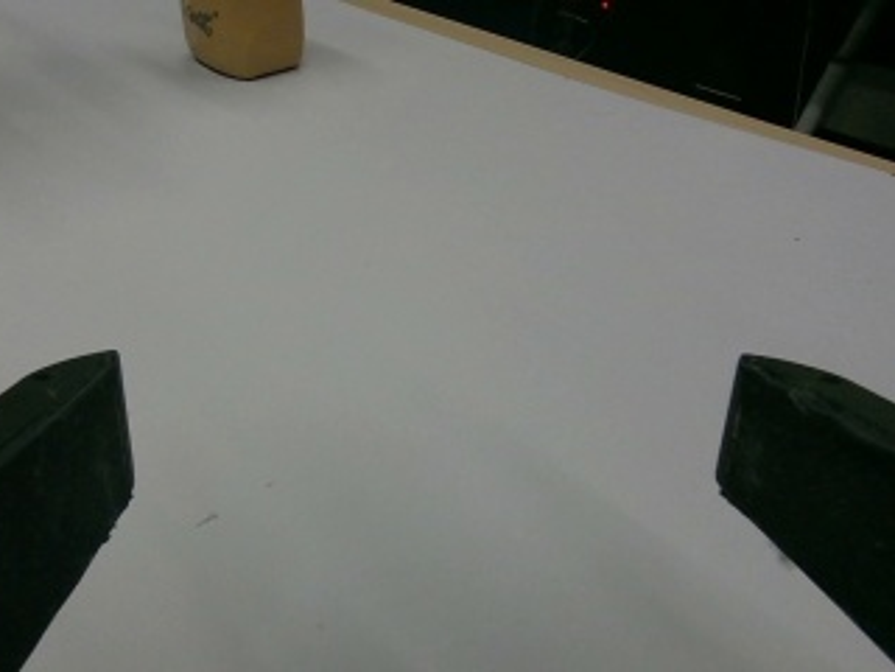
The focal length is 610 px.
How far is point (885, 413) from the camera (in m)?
0.070
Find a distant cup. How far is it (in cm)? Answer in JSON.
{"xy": [247, 35], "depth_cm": 37.7}
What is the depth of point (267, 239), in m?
0.266
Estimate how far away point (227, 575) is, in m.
0.151
